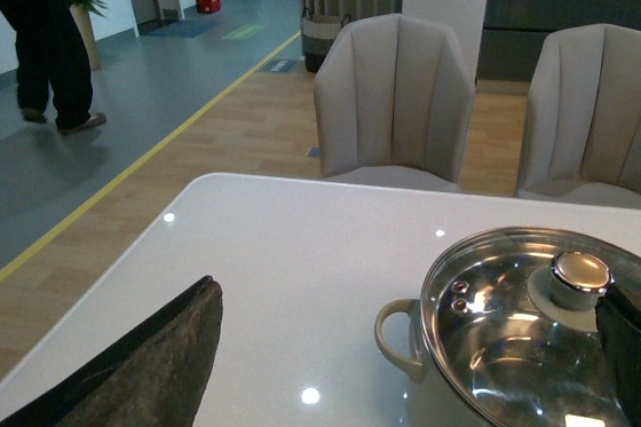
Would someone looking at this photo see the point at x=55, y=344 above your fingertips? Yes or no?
no
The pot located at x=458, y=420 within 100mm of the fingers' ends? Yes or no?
no
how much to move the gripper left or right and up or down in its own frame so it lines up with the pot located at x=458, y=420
right 56mm and down 223mm
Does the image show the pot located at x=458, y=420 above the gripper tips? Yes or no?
no
